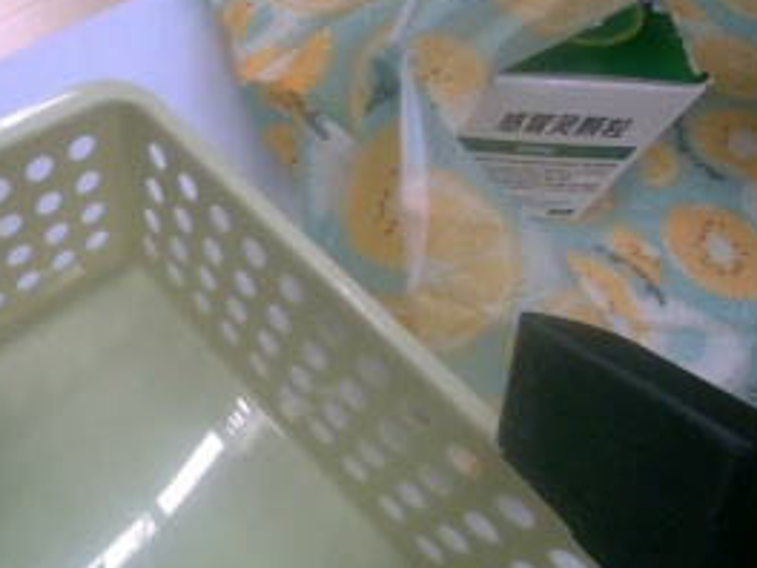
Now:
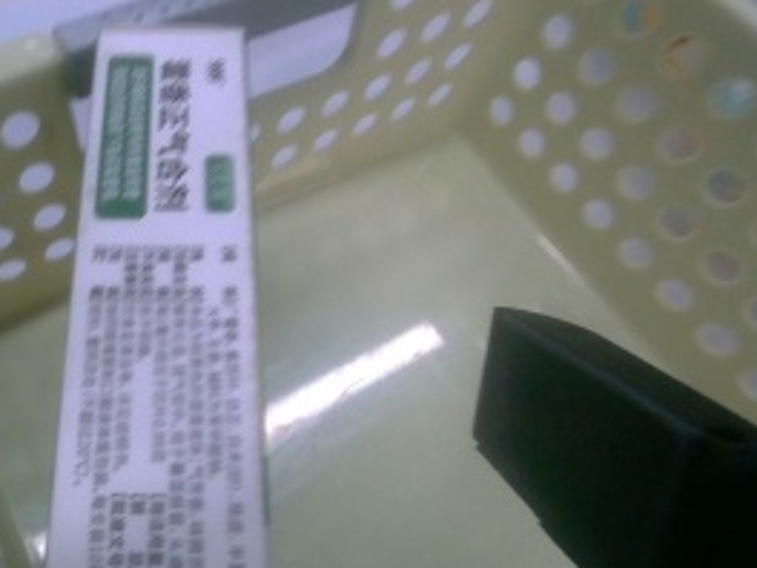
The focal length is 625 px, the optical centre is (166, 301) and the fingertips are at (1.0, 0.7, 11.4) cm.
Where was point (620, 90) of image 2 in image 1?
[202, 238]
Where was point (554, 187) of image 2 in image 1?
[200, 309]
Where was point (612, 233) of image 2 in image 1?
[241, 347]
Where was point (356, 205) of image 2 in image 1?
[45, 346]
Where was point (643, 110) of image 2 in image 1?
[218, 254]
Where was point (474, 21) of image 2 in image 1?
[89, 188]
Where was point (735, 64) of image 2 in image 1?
[248, 228]
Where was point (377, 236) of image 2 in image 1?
[62, 373]
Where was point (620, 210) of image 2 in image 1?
[238, 330]
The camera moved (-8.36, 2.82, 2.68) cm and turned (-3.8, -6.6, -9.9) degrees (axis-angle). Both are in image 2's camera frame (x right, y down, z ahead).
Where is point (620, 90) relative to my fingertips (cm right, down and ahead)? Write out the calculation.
In image 1: (202, 238)
Lens distortion: small
Without the rotation = (202, 238) rotated by (3.8, 6.6, 9.9) degrees = (290, 208)
Parallax in x = 290 - 620 = -330 px
Pixels from centre = 290 - 166 = 124 px
Depth = (focal length · move right - pixels from centre · move ahead) / parallax = (625 · (-8.36) - 124 · 2.68) / (-330) = (-5225 - 332.32) / (-330) = -5557.32 / (-330) = 16.8 cm
Right of the camera ≈ 12.4 cm
Down from the camera ≈ -5.8 cm
From the fingertips = (right, down, depth) - fingertips = (12.4, -5.8, 16.8) - (1.0, 0.7, 11.4) = (11.4, -6.5, 5.4) cm
Would closing now pinch that exact spot? no
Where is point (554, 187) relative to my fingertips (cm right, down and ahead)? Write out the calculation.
In image 1: (200, 309)
Lens distortion: small
Without the rotation = (200, 309) rotated by (3.8, 6.6, 9.9) degrees = (274, 280)
Parallax in x = 274 - 554 = -280 px
Pixels from centre = 274 - 166 = 108 px
Depth = (focal length · move right - pixels from centre · move ahead) / parallax = (625 · (-8.36) - 108 · 2.68) / (-280) = (-5225 - 289.44) / (-280) = -5514.44 / (-280) = 19.7 cm
Right of the camera ≈ 12.4 cm
Down from the camera ≈ -3.6 cm
From the fingertips = (right, down, depth) - fingertips = (12.4, -3.6, 19.7) - (1.0, 0.7, 11.4) = (11.4, -4.3, 8.3) cm
Would closing now pinch that exact spot? no
